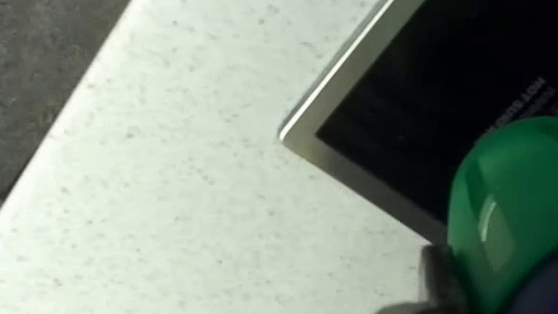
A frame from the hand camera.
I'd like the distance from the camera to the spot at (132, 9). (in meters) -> About 0.252 m
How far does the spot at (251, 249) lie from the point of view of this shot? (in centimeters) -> About 29.8 cm
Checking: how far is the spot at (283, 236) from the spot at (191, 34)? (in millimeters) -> About 92 mm
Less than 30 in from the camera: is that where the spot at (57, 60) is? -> No
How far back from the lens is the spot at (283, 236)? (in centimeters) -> About 29.4 cm
